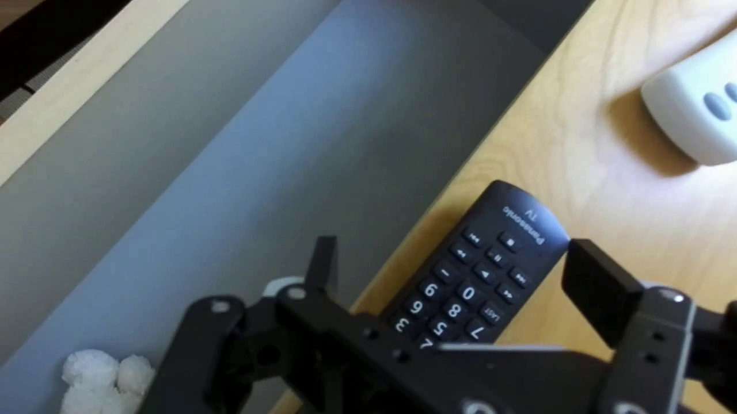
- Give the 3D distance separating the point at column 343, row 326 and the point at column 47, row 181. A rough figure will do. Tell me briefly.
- 30 centimetres or so.
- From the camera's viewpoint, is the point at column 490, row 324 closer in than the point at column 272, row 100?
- Yes
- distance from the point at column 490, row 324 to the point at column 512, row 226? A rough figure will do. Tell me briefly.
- About 5 centimetres, straight-line.
